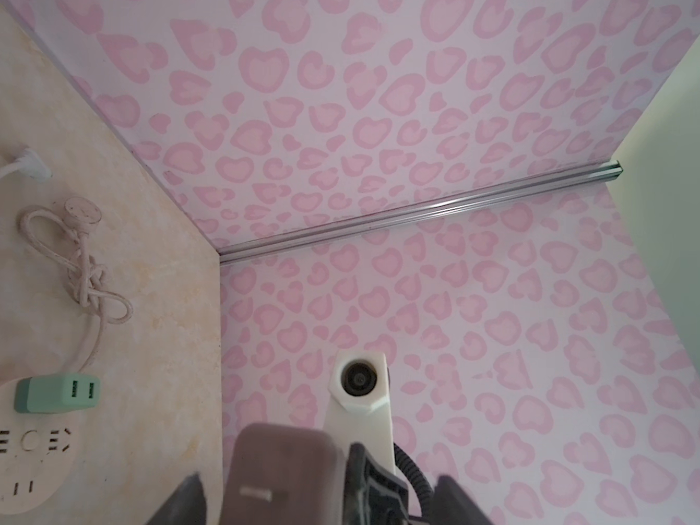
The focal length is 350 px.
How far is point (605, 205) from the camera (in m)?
0.794
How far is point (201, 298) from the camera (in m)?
0.726
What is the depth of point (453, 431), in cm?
70.2
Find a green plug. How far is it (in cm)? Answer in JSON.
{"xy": [59, 393], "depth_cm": 28.2}
